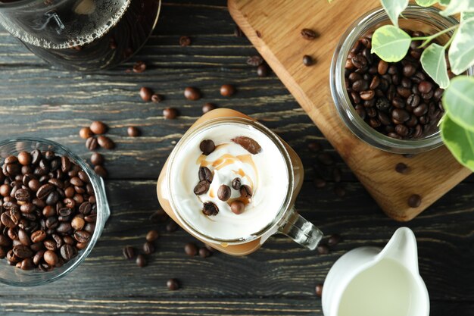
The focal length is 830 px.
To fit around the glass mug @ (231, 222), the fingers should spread 8.5 cm.
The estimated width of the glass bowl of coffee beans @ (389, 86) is 9.8 cm.
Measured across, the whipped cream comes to 7.8 cm.
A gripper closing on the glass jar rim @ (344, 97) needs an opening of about 9.5 cm.
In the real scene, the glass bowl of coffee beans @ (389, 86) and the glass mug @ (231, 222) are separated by 14.2 cm, point to point.
